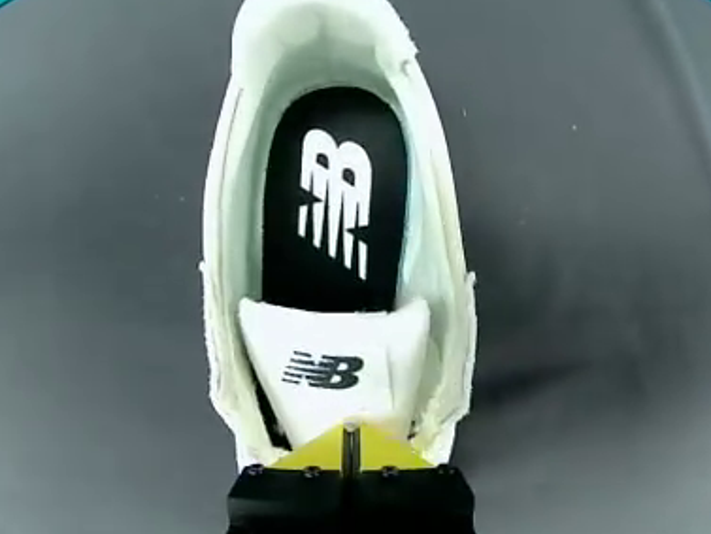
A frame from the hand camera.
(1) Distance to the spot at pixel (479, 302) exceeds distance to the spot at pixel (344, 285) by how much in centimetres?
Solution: 3.9 centimeters
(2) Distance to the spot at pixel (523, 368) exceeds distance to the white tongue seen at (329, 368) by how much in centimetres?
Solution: 9.5 centimeters
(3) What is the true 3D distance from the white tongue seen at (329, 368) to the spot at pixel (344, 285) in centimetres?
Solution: 5.7 centimeters
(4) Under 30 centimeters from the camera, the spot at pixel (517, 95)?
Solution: yes
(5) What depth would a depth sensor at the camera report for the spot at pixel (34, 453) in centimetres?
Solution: 21.7 centimeters
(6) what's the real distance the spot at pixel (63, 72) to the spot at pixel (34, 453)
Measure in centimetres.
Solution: 29.5 centimeters
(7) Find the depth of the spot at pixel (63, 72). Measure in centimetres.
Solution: 19.6 centimeters
